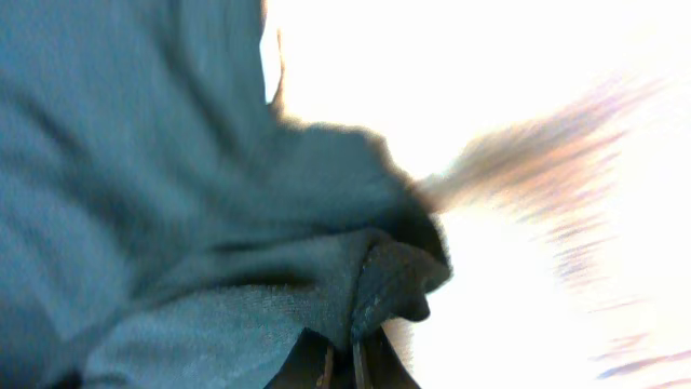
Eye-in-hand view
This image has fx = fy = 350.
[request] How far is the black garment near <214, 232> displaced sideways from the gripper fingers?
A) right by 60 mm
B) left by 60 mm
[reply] B
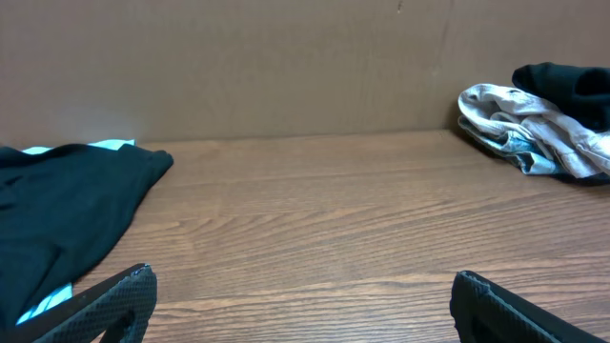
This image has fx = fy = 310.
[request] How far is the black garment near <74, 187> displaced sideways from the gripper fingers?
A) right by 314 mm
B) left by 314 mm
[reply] B
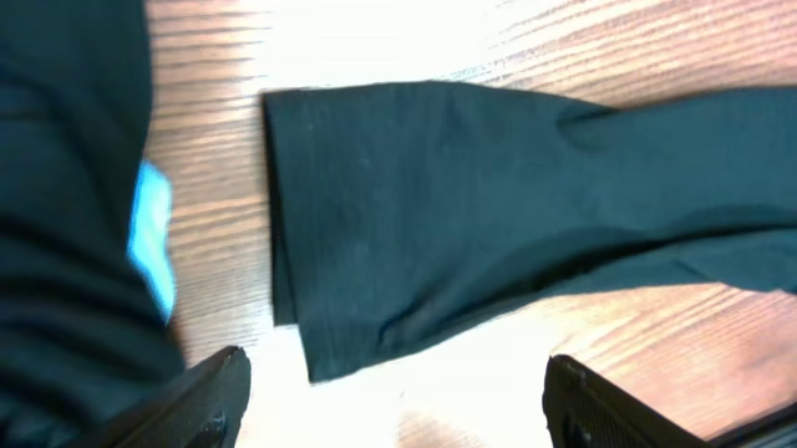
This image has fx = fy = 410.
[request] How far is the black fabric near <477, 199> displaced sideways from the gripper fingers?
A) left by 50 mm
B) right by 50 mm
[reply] B
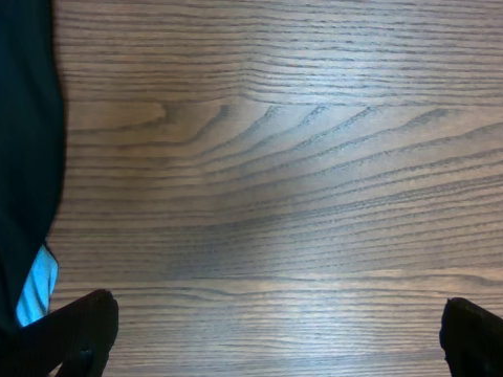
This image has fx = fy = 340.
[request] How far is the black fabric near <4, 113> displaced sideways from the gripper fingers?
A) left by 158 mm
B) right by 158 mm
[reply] A
